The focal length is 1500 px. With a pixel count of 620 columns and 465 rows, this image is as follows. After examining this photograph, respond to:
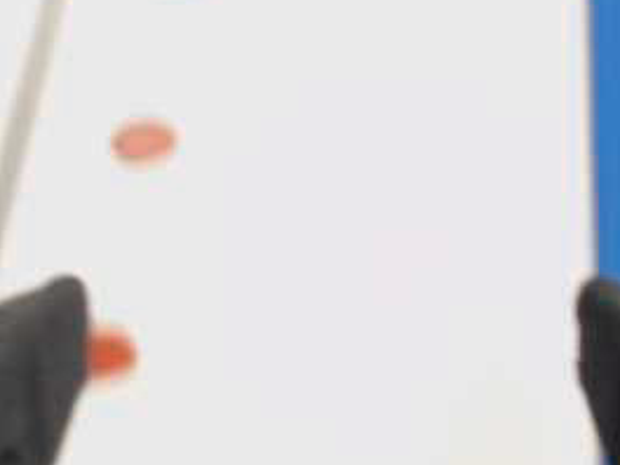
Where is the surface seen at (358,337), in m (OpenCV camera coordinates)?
(0.012, 0.025, 0.360)

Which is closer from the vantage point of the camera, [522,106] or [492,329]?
[492,329]

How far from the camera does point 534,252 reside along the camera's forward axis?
14.77 inches

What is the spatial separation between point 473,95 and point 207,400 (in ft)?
0.382

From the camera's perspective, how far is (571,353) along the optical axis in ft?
1.173

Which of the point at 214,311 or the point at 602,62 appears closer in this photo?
the point at 214,311

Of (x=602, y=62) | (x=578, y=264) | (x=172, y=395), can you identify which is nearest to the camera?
(x=172, y=395)

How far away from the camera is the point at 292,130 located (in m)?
0.397

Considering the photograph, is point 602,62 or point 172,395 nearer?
point 172,395

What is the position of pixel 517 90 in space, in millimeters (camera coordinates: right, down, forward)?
(56, -39, 406)

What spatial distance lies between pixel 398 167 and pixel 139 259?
0.081 meters

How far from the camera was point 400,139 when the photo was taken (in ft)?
1.300

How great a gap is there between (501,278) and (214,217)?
7.3 cm

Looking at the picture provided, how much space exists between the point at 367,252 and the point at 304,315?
25 millimetres

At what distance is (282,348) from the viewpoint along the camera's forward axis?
0.358 metres

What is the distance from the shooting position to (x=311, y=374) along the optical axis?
354 millimetres

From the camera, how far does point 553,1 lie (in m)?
0.424

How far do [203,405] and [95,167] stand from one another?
6.3 cm

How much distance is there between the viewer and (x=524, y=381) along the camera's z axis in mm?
353

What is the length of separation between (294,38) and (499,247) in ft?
0.285

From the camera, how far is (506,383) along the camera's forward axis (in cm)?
35.2

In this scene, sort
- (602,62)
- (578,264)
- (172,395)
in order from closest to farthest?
(172,395)
(578,264)
(602,62)

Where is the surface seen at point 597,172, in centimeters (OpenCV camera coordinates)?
(7.5, -1.6, 39.1)
